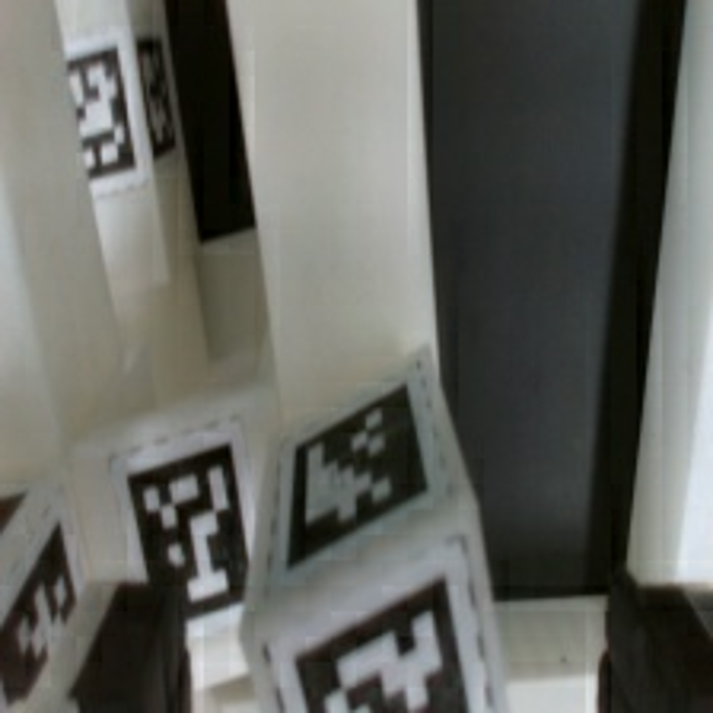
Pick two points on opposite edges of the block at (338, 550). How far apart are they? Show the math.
Actual size ≈ 2.9 cm
Edges: (253, 564), (480, 529)
Size in the image = √((480 - 253)² + (564 - 529)²) = 230 px
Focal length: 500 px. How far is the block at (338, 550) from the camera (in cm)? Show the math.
Distance = focal length × actual size / size in the image = 500 × 2.9 / 230 = 6.3 cm
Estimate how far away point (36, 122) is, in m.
0.088
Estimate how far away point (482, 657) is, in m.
0.062
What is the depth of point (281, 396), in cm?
9.1
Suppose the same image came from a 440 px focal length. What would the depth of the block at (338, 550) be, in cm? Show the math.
Distance = focal length × actual size / size in the image = 440 × 2.9 / 230 = 5.5 cm
